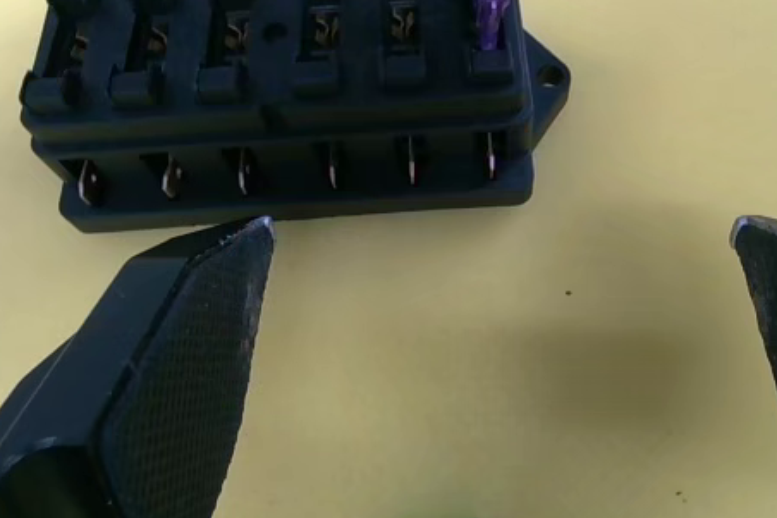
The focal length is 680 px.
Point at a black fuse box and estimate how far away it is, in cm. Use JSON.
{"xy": [329, 85], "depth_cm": 11.1}
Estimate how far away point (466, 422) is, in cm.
11.3
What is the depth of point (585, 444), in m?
0.11
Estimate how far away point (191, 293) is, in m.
0.07
